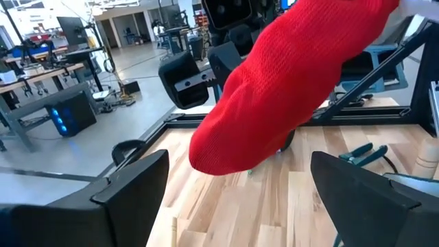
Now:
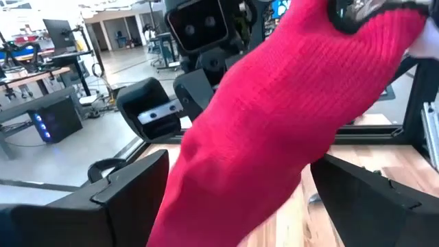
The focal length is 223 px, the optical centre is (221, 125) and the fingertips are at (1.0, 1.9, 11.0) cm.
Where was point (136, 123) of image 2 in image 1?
[173, 90]
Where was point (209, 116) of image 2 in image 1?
[248, 61]
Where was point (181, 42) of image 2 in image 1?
[213, 21]
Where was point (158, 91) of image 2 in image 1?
[191, 63]
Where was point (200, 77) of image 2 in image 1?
[231, 48]
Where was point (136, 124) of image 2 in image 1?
[173, 91]
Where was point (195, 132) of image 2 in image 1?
[237, 72]
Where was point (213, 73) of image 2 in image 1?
[240, 45]
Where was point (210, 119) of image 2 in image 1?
[249, 63]
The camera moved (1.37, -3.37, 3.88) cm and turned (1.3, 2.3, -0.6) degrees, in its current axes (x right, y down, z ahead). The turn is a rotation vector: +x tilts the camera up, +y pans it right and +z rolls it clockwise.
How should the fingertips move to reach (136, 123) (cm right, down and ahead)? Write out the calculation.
Same point in image 1: (173, 90)
Lens distortion: small
Without the rotation = (173, 90) rotated by (-1.3, -2.3, 0.6) degrees = (164, 94)
Shift in y = 94 - 123 = -29 px
Pixels from centre = 94 - 125 = -31 px
Depth = (focal length * move down - pixels from centre * move ahead) / shift = (223 * (-3.37) - (-31) * 3.88) / (-29) = (-751.51 - (-120.28)) / (-29) = -631.23 / (-29) = 21.8 cm
Right of the camera = (x - centre x) * depth / focal length = (136 - 221) * 21.8 / 223 = -8.3 cm
Down from the camera = (y - centre y) * depth / focal length = (123 - 125) * 21.8 / 223 = -0.2 cm
From the fingertips = (right, down, depth) - fingertips = (-8.3, -0.2, 21.8) - (1.0, 1.9, 11.0) = (-9.3, -2.1, 10.8) cm
Would the fingertips close on that exact spot? no
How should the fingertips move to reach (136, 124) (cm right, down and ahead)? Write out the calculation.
Same point in image 1: (173, 91)
Lens distortion: small
Without the rotation = (173, 91) rotated by (-1.3, -2.3, 0.6) degrees = (164, 95)
Shift in y = 95 - 124 = -29 px
Pixels from centre = 95 - 125 = -30 px
Depth = (focal length * move down - pixels from centre * move ahead) / shift = (223 * (-3.37) - (-30) * 3.88) / (-29) = (-751.51 - (-116.4)) / (-29) = -635.11 / (-29) = 21.9 cm
Right of the camera = (x - centre x) * depth / focal length = (136 - 221) * 21.9 / 223 = -8.3 cm
Down from the camera = (y - centre y) * depth / focal length = (124 - 125) * 21.9 / 223 = -0.1 cm
From the fingertips = (right, down, depth) - fingertips = (-8.3, -0.1, 21.9) - (1.0, 1.9, 11.0) = (-9.3, -2.0, 10.9) cm
Would the fingertips close on that exact spot? no
